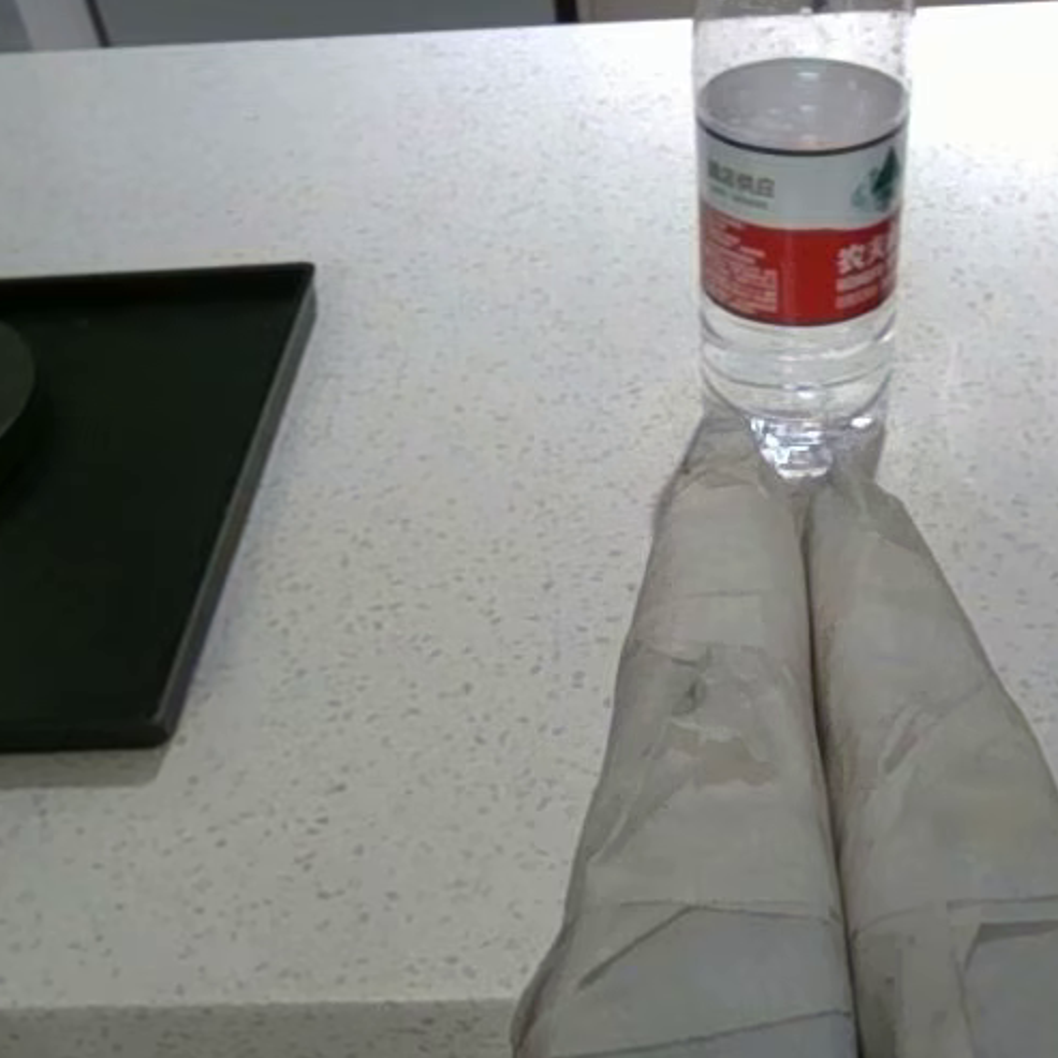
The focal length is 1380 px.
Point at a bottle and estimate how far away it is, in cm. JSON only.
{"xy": [801, 28], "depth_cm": 35.9}
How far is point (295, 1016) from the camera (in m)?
0.332
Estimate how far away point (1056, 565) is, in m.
0.417
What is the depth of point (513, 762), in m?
0.375
